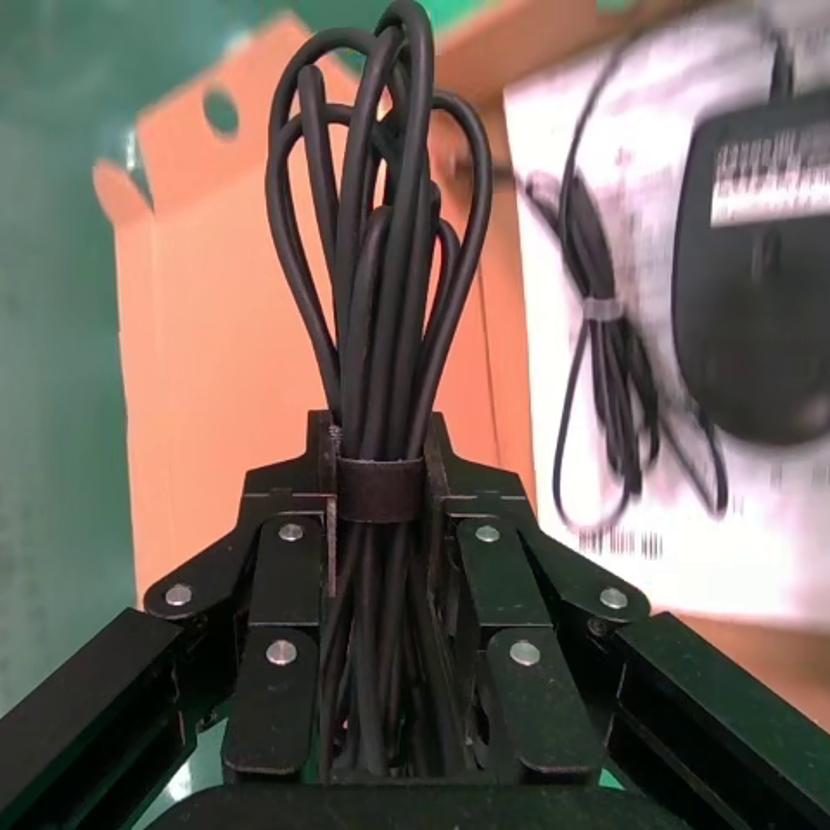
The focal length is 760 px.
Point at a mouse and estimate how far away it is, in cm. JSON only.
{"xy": [785, 260], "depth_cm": 22.1}
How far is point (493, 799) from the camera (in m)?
0.069
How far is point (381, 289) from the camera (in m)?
0.144
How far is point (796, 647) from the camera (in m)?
0.237
